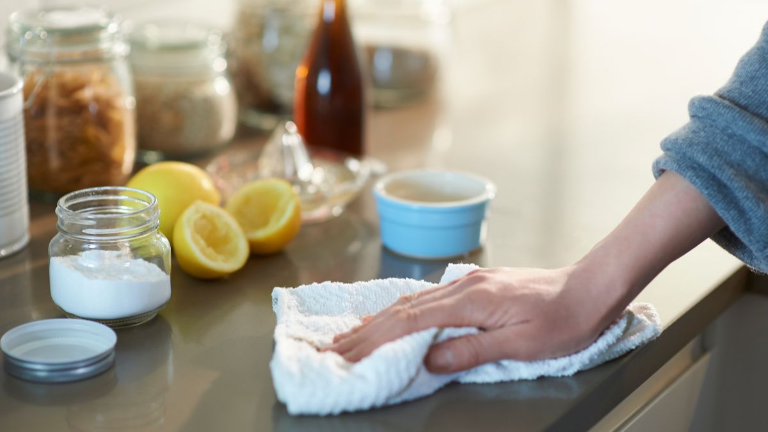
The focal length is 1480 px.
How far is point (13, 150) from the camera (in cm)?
111.2
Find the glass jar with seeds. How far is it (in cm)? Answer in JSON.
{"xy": [180, 91], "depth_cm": 133.1}
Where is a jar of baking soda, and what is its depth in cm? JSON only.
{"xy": [110, 256], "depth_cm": 103.1}
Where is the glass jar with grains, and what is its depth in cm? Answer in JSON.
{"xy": [73, 98], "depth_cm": 121.6}
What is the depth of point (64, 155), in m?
1.218
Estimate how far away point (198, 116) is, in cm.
134.2
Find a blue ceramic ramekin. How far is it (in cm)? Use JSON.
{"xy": [433, 212], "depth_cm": 115.5}
